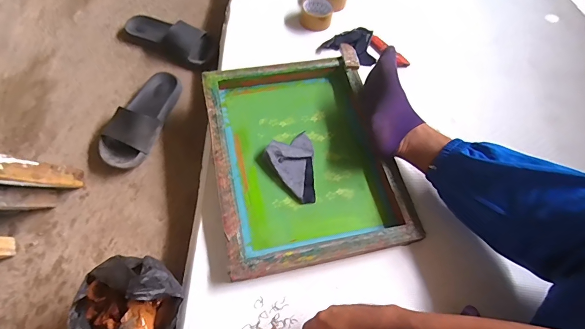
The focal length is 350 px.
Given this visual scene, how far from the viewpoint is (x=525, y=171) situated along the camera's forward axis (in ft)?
1.848

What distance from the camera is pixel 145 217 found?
2.433 ft

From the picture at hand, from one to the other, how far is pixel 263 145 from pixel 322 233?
0.737ft

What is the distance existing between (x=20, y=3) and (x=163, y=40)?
46.6cm

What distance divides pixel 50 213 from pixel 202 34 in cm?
55.6

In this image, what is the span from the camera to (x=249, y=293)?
61.7 cm

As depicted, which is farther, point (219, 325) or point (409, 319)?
point (219, 325)

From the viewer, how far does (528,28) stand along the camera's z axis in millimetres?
1069

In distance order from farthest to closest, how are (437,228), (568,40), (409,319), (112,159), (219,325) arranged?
1. (568,40)
2. (112,159)
3. (437,228)
4. (219,325)
5. (409,319)

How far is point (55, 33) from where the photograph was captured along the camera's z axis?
951mm

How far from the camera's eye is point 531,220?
0.542 metres

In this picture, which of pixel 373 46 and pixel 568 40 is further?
pixel 568 40

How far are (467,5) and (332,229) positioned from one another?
1.001m

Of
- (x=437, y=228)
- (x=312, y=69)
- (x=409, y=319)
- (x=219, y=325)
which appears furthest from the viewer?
(x=312, y=69)

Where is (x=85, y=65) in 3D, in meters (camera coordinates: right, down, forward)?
(-0.532, -0.255, 0.905)

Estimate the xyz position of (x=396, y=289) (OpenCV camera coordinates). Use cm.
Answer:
(18.1, 21.7, 61.2)

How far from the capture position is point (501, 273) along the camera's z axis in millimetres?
625

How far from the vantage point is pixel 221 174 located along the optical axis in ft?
2.221

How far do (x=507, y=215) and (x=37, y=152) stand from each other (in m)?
0.953

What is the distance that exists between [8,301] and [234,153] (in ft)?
1.618

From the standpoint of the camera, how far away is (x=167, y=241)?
71.7 cm

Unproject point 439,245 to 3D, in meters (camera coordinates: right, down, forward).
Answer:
(0.271, 0.149, 0.651)

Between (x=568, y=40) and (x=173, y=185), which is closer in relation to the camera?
(x=173, y=185)
